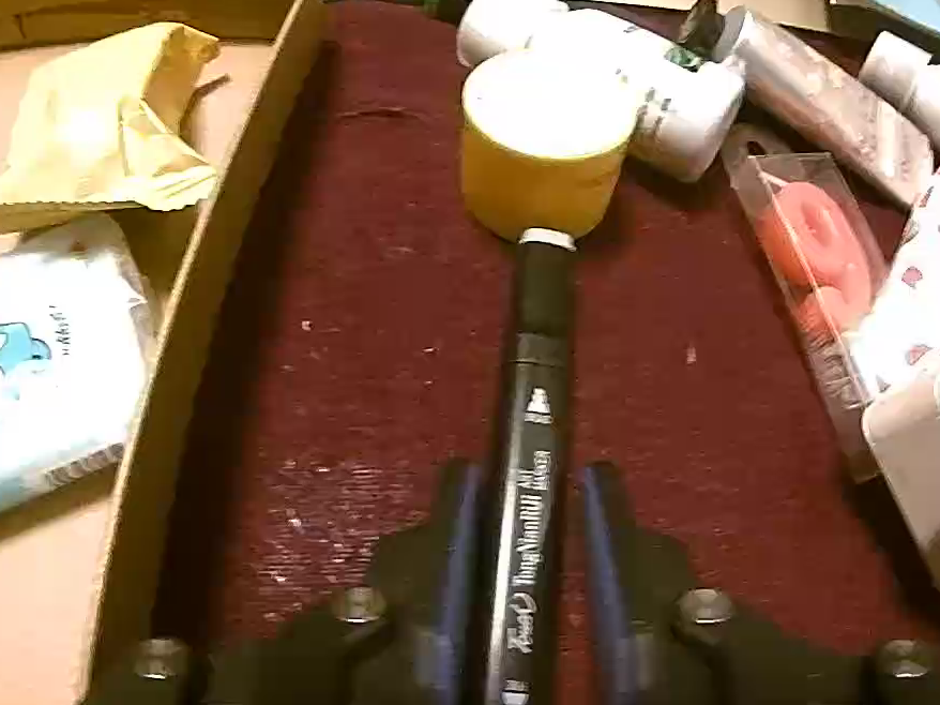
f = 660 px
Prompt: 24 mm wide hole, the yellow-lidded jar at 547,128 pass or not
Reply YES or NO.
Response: NO

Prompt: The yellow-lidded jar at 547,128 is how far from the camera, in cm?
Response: 14.0 cm

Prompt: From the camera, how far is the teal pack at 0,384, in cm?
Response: 10.0 cm

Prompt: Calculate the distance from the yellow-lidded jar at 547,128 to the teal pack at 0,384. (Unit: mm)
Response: 128 mm

